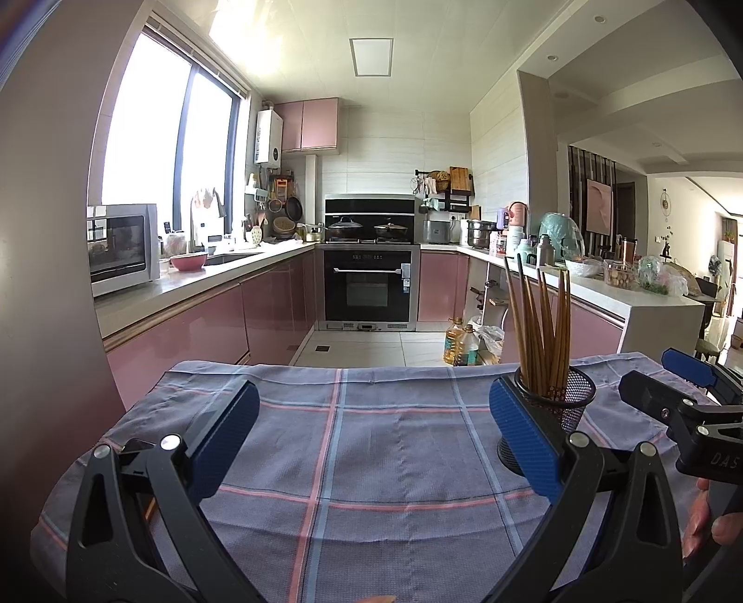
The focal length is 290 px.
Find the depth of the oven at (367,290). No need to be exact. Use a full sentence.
Along the camera's viewing axis, the oven at (367,290) is 248 cm out.
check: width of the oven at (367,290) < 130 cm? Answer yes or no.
Yes.
